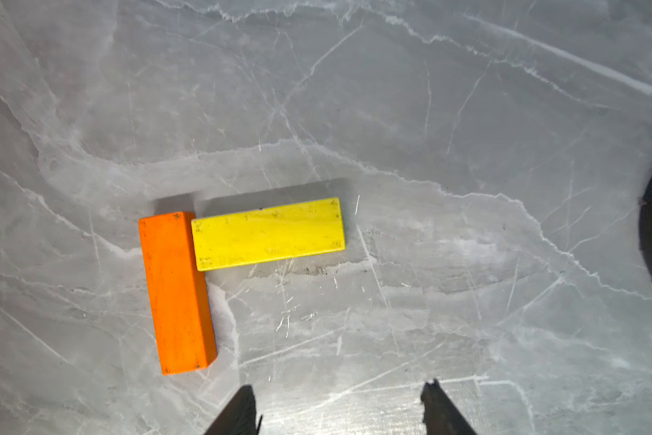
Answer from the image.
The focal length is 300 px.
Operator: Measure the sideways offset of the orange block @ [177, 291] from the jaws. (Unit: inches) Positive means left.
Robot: 4
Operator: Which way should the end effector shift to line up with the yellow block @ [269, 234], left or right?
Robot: left
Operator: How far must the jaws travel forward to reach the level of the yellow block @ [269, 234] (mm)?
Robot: 95
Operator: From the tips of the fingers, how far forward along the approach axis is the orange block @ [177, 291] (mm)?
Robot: 83
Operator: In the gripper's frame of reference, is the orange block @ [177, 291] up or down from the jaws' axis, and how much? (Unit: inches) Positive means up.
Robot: -1
